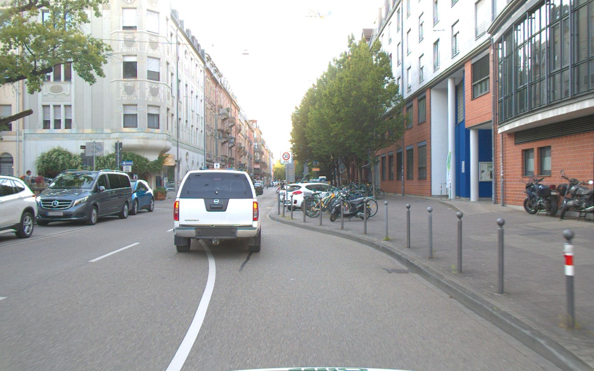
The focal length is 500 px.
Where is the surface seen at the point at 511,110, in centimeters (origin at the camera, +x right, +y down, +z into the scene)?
(809, -264, 1926)

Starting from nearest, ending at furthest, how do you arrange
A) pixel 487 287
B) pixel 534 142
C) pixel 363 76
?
pixel 487 287 → pixel 534 142 → pixel 363 76

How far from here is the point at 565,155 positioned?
16.8 m

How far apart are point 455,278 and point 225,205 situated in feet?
15.0

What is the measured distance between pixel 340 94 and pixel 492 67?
12.8 meters

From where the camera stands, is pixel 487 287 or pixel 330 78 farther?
pixel 330 78

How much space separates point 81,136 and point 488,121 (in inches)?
1208

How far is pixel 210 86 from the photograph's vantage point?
6673 cm

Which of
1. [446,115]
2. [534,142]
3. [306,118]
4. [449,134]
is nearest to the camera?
[534,142]

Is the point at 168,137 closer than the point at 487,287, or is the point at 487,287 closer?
the point at 487,287

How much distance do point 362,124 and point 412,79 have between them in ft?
22.0

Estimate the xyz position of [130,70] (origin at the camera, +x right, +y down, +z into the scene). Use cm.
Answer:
(-1522, -948, 4435)

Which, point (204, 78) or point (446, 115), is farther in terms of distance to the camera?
point (204, 78)

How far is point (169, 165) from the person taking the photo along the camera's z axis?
1613 inches

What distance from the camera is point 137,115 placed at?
39.1m

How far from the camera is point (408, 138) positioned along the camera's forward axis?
129 ft

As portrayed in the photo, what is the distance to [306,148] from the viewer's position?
60.1 metres

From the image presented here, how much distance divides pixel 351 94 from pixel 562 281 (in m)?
25.9

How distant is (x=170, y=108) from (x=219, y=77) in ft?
116

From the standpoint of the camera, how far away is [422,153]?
35.3 m

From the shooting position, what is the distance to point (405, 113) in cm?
4008

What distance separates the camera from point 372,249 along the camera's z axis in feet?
38.8

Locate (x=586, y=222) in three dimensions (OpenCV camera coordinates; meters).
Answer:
(7.88, 1.04, 13.85)
